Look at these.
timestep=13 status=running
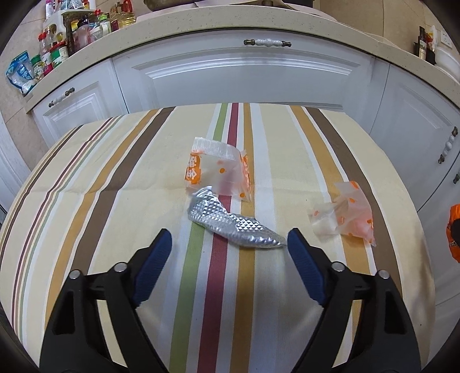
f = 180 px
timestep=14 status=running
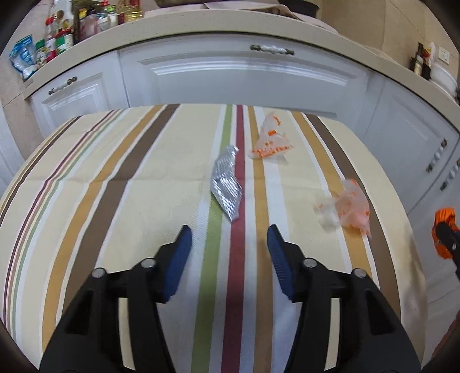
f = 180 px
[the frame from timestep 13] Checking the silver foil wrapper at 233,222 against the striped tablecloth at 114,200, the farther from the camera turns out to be the striped tablecloth.
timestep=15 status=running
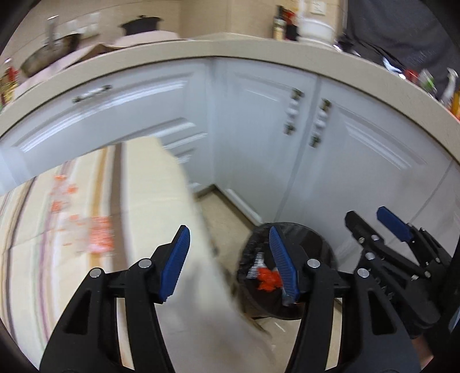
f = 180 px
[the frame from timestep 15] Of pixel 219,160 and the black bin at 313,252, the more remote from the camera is pixel 219,160.
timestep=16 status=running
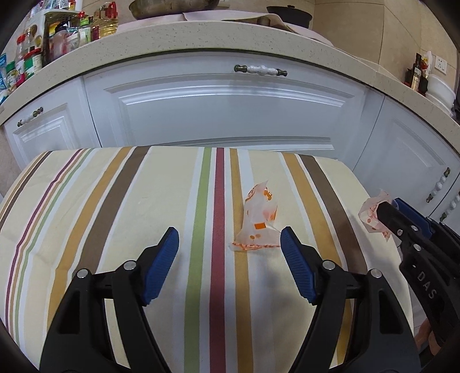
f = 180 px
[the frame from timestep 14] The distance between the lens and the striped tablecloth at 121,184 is 17.6 cm.
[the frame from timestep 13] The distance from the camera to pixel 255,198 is 16.0 cm.
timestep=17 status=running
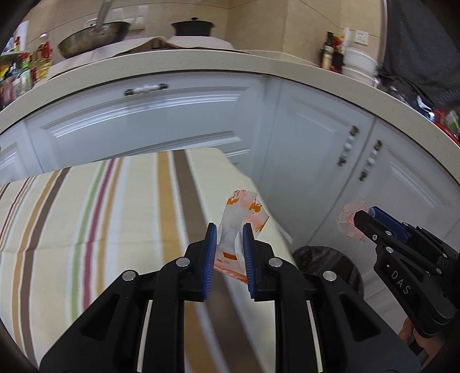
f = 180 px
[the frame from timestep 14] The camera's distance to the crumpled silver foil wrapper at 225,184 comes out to 16.5 cm.
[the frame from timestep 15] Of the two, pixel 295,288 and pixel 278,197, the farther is pixel 278,197.
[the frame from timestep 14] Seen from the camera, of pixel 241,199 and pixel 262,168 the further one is pixel 262,168.
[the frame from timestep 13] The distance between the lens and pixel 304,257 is 8.4 cm.
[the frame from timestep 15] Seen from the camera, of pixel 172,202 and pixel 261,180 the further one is pixel 261,180.
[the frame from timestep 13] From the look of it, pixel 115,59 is 28.8 cm from the camera.
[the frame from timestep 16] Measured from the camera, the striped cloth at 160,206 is 19.2 cm away.
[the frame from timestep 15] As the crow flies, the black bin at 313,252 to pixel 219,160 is 55.4 cm.
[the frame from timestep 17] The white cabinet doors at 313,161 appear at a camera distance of 50.9 cm.
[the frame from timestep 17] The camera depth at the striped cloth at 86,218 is 19.7 cm.
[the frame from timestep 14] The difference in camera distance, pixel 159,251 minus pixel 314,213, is -6.9 cm.
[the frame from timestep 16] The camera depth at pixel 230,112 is 38.7 cm.
